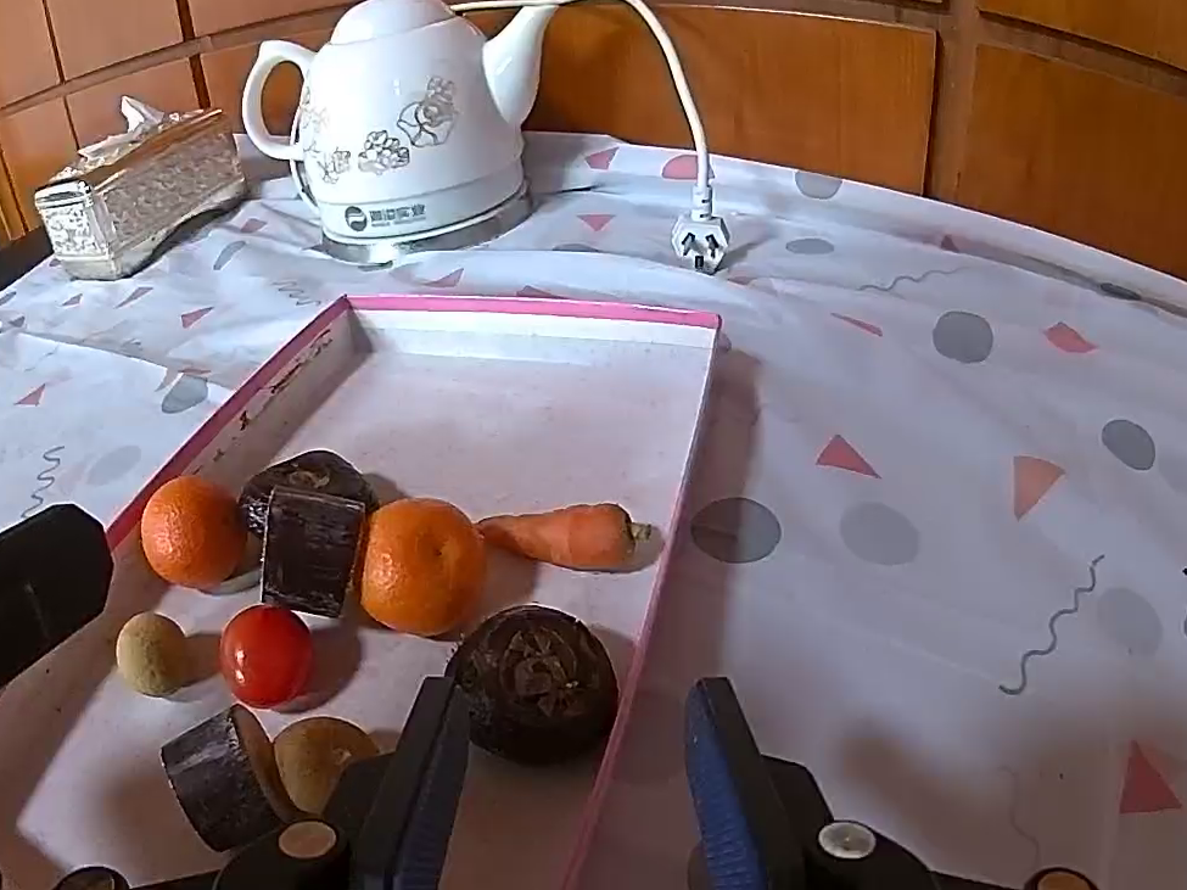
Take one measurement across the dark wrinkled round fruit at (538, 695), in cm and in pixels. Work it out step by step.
Physical size ~ 4.3 cm
Edges: (510, 609), (561, 764)
Apparent size = sqrt((561 - 510)**2 + (764 - 609)**2) = 163 px
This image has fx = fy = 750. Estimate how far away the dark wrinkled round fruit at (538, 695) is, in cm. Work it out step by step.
Distance = focal length * physical size / apparent size = 750 * 4.3 / 163 = 19.8 cm
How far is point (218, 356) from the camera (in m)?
0.380
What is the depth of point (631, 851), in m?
0.170
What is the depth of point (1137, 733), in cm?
17.9
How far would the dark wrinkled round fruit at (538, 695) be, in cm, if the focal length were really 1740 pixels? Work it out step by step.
Distance = focal length * physical size / apparent size = 1740 * 4.3 / 163 = 45.9 cm
